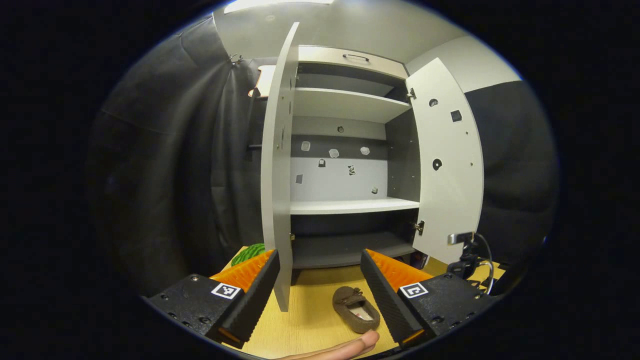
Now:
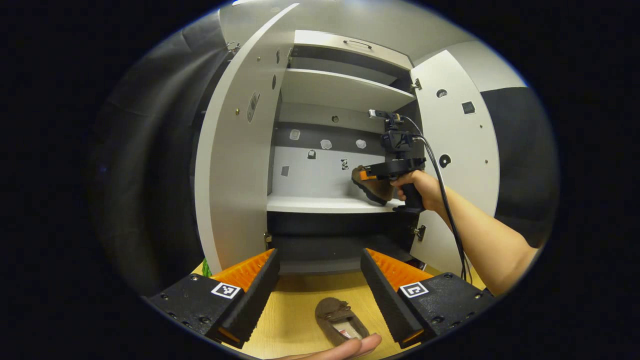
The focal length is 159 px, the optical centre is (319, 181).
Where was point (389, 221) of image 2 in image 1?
[392, 218]
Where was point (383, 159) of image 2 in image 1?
[385, 163]
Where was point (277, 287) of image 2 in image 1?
[298, 279]
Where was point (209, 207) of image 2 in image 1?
[272, 211]
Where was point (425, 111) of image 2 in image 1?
[419, 120]
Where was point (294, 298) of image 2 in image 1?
[313, 288]
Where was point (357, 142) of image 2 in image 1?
[361, 149]
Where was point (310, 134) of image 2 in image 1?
[319, 144]
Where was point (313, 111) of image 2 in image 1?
[320, 123]
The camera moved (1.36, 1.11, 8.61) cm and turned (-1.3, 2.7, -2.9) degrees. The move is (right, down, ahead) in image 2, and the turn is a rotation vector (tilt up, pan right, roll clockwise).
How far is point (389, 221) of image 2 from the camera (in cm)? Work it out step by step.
Match in image 1: (392, 218)
Lens distortion: too large to triangulate
Estimated depth ≈ 60.5 cm
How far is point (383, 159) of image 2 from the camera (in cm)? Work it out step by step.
Match in image 1: (385, 163)
Lens distortion: small
Corrected for the turn = (385, 163) rotated by (1.3, -2.7, 2.9) degrees = (377, 163)
Disparity in x = 377 - 383 = -6 px, too small to triangulate
Estimated depth ≈ 70.8 cm
